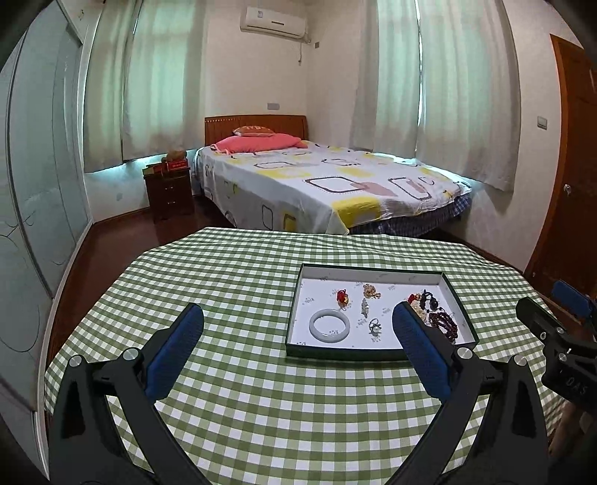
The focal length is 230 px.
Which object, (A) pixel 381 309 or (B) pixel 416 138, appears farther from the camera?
(B) pixel 416 138

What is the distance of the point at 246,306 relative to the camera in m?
0.418

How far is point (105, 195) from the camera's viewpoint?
1773 millimetres

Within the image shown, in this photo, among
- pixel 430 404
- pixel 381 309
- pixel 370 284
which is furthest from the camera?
pixel 370 284

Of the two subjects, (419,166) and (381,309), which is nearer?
(381,309)

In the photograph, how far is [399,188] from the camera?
106.2 cm

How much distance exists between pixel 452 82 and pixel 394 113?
64.8 cm

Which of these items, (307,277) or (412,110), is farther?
(412,110)

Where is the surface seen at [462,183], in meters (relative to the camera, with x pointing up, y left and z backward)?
(0.448, -1.280, -1.427)

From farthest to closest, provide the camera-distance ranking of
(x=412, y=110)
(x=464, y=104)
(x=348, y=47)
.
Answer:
(x=348, y=47), (x=412, y=110), (x=464, y=104)

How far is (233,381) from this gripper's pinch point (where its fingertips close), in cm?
24.1

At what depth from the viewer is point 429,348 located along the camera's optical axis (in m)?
0.072

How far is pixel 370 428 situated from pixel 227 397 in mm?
195

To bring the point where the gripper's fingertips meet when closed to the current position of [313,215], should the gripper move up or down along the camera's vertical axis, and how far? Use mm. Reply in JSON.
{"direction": "up", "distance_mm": 122}

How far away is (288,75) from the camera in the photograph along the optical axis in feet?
7.951

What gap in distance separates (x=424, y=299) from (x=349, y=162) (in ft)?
4.391

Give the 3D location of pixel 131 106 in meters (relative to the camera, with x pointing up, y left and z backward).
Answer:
(1.292, 1.613, -1.486)

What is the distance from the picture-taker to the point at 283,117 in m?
2.631

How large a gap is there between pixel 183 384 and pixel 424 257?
66.8cm

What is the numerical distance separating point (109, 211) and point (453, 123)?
11.004 feet

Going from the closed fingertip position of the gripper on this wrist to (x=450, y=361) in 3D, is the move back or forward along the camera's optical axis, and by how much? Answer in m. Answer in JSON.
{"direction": "back", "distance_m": 0.069}

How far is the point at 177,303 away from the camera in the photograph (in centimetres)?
40.8

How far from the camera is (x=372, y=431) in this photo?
8.18 inches

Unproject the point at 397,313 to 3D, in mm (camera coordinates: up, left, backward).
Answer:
(-36, -49, -103)

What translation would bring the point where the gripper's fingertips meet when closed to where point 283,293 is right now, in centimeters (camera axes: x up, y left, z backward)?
(-7.0, 3.0, -32.7)

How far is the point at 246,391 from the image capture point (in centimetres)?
26.3

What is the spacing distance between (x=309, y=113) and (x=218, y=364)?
3.122m
